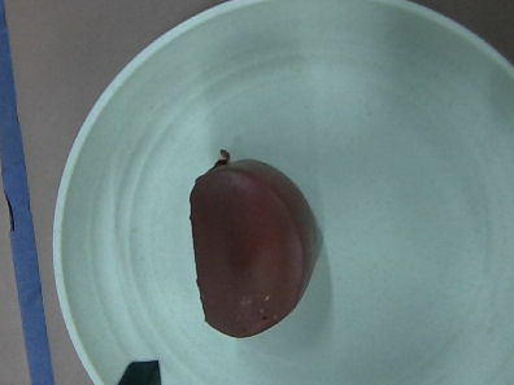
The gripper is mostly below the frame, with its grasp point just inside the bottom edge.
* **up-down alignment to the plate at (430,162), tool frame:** Up by 0.047 meters.
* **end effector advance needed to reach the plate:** 0.086 meters.
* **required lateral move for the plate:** Right.
